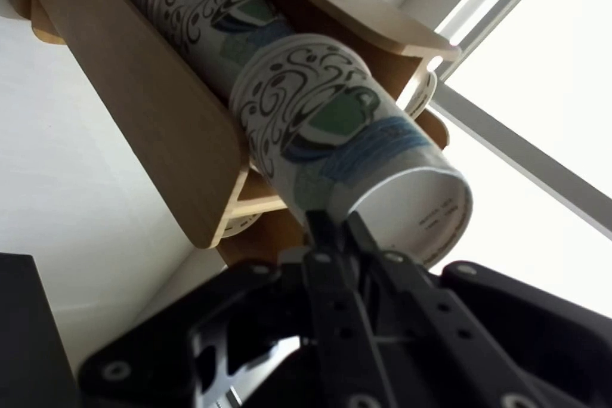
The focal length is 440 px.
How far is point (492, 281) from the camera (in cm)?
11.5
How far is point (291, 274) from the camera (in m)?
0.128
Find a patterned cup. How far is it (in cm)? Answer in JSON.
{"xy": [347, 158], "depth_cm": 17.2}
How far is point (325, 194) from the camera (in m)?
0.175
